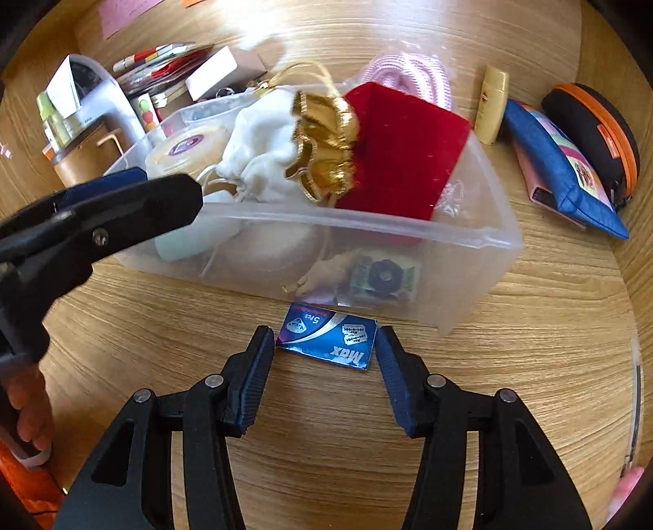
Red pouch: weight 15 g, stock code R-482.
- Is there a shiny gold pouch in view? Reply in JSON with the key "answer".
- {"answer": true}
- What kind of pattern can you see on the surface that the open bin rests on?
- The surface has a wood-grain pattern of streaky lines.
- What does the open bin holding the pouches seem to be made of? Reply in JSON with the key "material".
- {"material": "plastic"}
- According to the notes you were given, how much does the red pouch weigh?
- The red pouch weighs 15 g.
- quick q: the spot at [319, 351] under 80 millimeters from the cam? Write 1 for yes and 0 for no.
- 0
